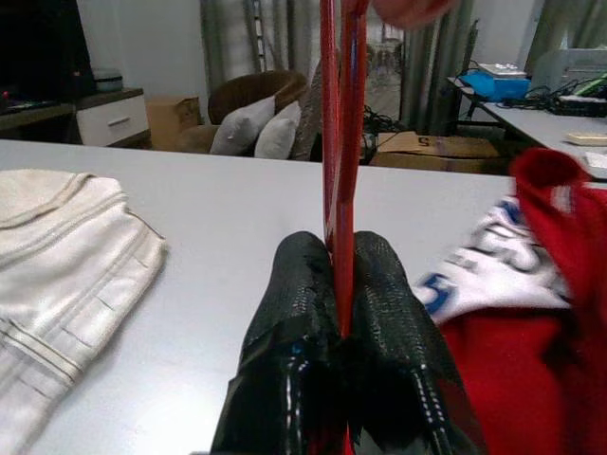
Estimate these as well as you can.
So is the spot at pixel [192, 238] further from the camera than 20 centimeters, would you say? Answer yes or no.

yes

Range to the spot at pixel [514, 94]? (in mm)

1293 millimeters

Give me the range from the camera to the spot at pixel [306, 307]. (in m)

0.064 meters

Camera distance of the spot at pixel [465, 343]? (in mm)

226 millimeters

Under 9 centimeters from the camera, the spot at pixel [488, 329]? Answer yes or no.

no

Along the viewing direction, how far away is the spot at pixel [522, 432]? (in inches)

7.0 inches

